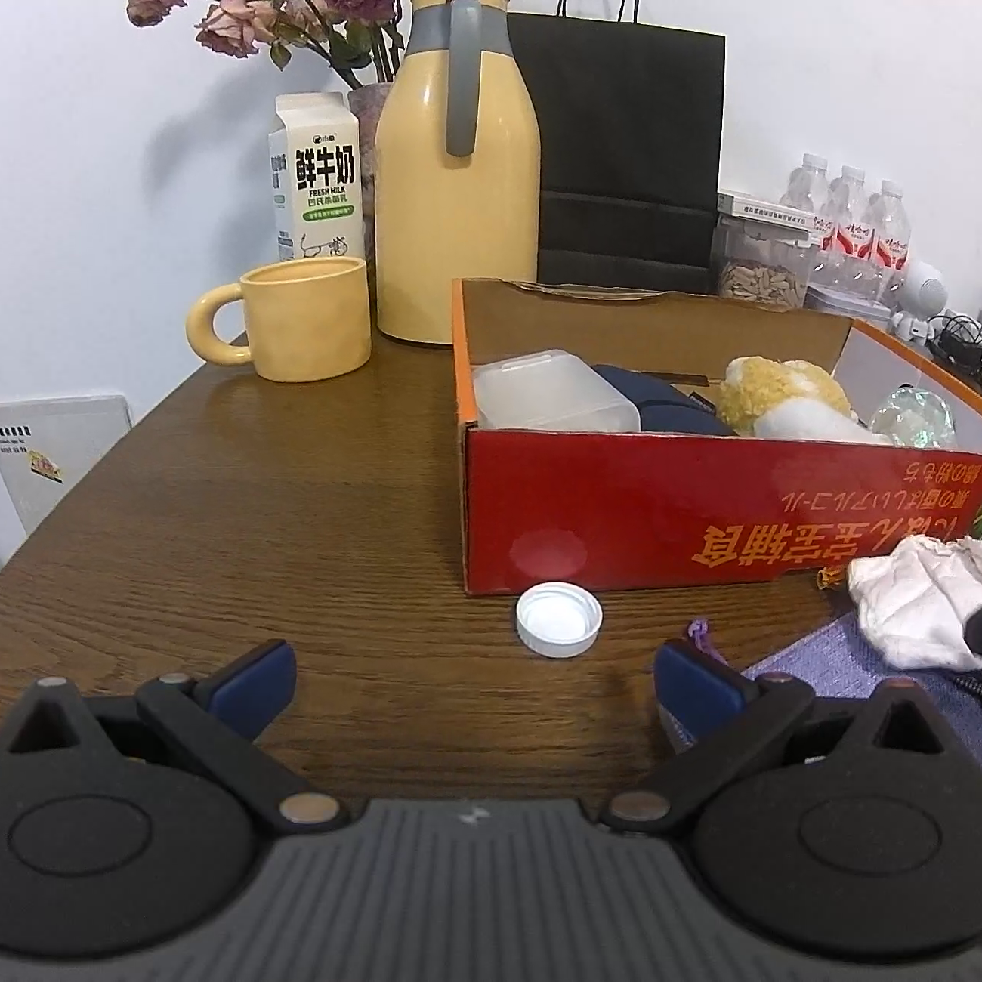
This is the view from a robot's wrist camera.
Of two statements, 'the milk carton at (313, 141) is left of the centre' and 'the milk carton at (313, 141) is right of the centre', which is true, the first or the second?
the first

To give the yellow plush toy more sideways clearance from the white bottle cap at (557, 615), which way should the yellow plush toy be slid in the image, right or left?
right

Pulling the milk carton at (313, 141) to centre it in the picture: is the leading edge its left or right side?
right

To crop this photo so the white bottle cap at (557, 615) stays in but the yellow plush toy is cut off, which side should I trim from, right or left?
right

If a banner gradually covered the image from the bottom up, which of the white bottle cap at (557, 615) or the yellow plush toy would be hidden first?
the white bottle cap

